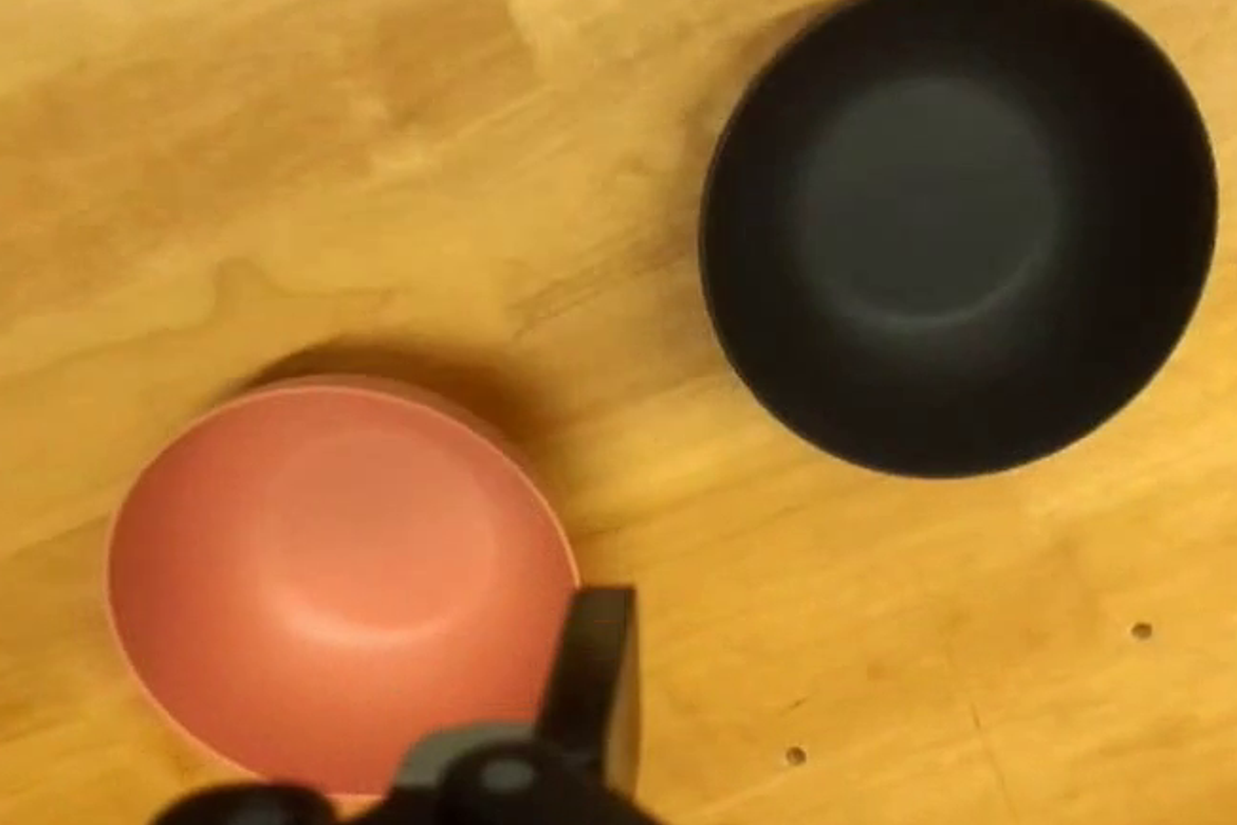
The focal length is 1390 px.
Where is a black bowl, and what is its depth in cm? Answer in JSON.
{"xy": [960, 192], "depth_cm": 52.4}
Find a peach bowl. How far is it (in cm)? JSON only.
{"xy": [336, 547], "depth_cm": 56.3}
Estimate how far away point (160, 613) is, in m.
0.535
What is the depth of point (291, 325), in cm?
53.7
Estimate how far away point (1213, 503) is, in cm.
58.0
